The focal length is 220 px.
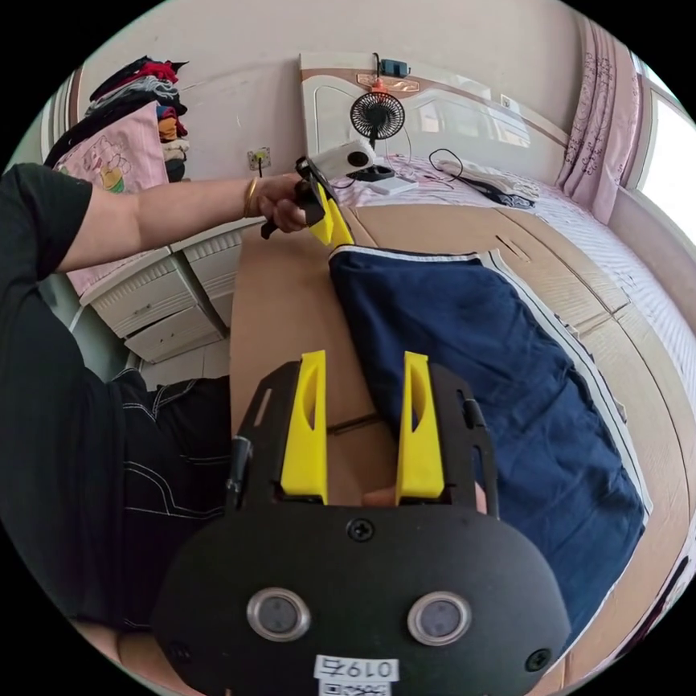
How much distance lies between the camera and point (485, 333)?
13.47 inches

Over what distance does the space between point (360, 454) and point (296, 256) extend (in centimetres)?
47.0

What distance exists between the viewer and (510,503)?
0.19 m

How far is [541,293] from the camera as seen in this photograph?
45.0 centimetres

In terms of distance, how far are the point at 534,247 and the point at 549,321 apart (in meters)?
0.49

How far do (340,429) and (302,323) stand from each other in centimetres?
20.3

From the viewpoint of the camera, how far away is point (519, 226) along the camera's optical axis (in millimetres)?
709

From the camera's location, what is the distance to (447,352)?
317 millimetres

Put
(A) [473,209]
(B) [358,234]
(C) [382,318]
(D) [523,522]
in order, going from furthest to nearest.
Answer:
(A) [473,209] > (B) [358,234] > (C) [382,318] > (D) [523,522]

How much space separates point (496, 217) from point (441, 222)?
342 mm

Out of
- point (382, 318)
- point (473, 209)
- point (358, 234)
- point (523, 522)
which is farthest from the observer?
point (473, 209)

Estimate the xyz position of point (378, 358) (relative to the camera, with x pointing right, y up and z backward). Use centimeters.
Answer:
(4.3, -1.5, -31.7)

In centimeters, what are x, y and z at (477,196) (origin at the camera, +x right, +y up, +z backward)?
(69.3, 83.9, -94.4)

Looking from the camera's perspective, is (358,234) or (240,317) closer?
(240,317)

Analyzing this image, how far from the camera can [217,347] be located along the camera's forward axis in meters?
1.52

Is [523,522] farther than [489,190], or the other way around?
[489,190]

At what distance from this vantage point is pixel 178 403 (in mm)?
390

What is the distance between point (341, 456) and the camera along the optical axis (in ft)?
0.91

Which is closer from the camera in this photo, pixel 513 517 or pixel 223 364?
pixel 513 517

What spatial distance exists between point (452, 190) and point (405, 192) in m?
0.32

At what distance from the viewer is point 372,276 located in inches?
16.37

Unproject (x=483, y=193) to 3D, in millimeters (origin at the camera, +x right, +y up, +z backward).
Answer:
(787, 933, -1006)

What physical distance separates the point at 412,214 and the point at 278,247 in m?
0.47
